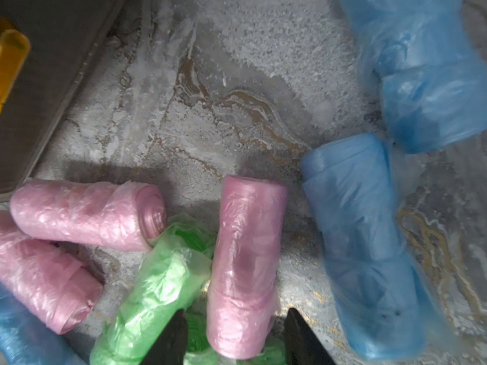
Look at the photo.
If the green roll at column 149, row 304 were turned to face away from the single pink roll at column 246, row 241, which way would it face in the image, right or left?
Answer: left
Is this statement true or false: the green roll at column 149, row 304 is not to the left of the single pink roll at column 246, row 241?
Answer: false
